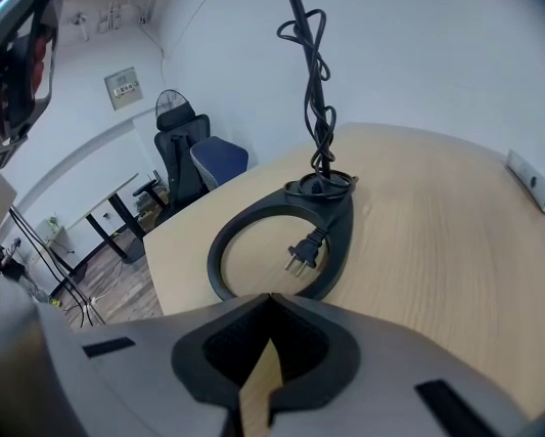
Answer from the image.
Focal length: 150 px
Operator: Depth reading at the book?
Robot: book not found
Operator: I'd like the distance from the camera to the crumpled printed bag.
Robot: no crumpled printed bag visible
Operator: Find the distance between the surface at (305, 204) and the surface at (305, 198).
Robot: 11 mm
Operator: Work out how far the surface at (173, 311) is from the camera's viewpoint.
Robot: 130 mm
Operator: Find a plug. Give the pixel, then the depth in millimeters.
Robot: (301, 255), 139 mm
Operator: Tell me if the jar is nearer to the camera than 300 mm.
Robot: not visible
